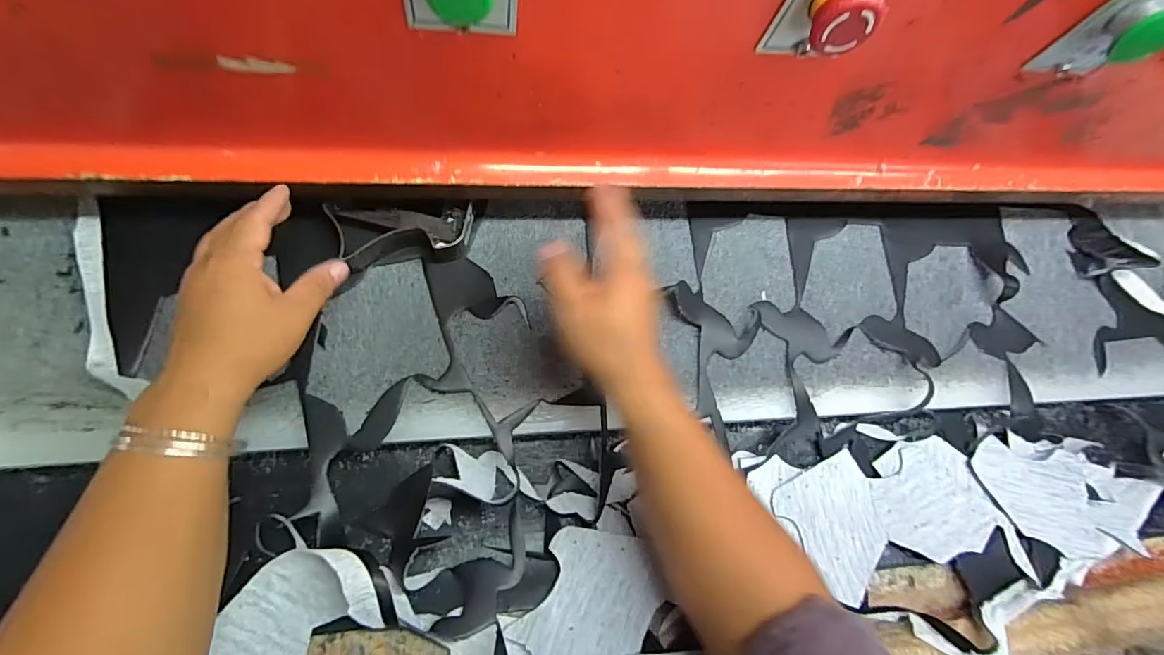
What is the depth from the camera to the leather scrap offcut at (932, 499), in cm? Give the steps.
Opposite edges: (899, 442), (971, 552)
Physical span across the view ≈ 13.1 cm
Apparent span = √((971 − 899)² + (552 − 442)²) = 131 px
Focal length ≈ 490 px
Distance = focal length × physical span / apparent span = 490 × 13.1 / 131 = 49.0 cm
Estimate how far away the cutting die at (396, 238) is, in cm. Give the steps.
Opposite edges: (325, 214), (473, 212)
Physical span across the view ≈ 12.9 cm
Apparent span = √((473 − 325)² + (214 − 212)²) = 148 px
Distance = focal length × physical span / apparent span = 490 × 12.9 / 148 = 42.7 cm
